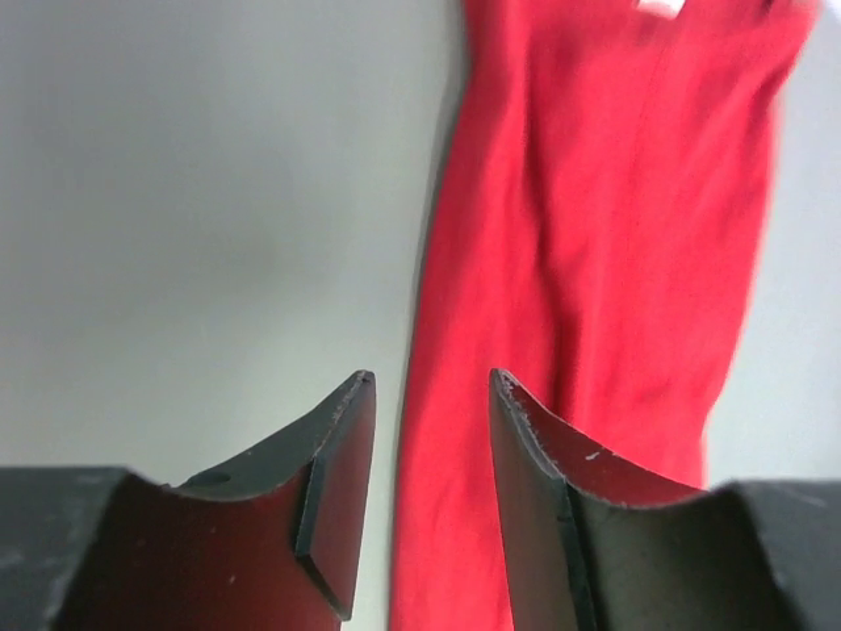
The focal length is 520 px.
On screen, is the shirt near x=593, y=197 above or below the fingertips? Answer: above
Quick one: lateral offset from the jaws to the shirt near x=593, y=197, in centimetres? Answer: right by 7.4 centimetres
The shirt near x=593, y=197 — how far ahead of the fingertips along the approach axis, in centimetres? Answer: 11.1 centimetres
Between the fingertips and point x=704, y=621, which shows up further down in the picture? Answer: point x=704, y=621
